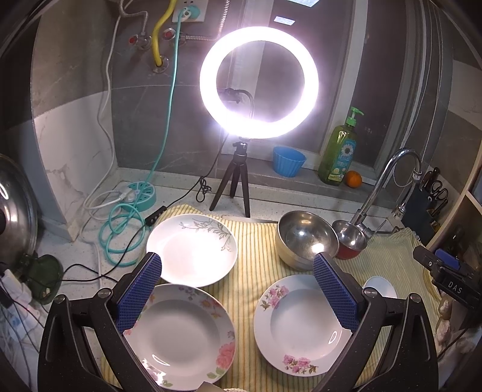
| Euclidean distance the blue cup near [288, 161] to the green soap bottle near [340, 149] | 18.4 centimetres. |
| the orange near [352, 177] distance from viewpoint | 59.9 centimetres. |
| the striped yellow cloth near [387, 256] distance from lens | 42.3 centimetres. |
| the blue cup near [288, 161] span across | 9.8 centimetres. |
